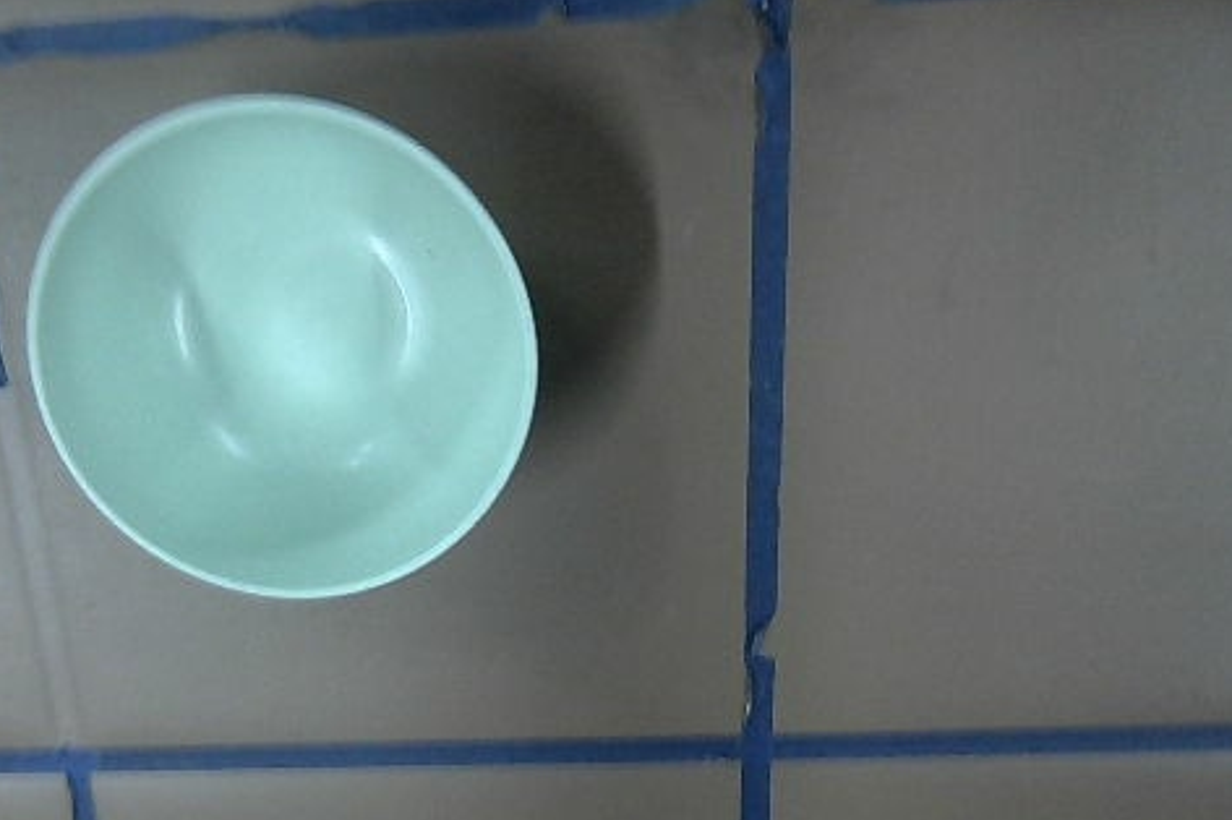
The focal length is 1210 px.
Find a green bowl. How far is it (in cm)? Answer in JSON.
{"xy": [283, 330], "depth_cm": 36.7}
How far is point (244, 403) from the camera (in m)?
0.37
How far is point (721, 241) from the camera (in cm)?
35.3
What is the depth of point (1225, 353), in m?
0.35
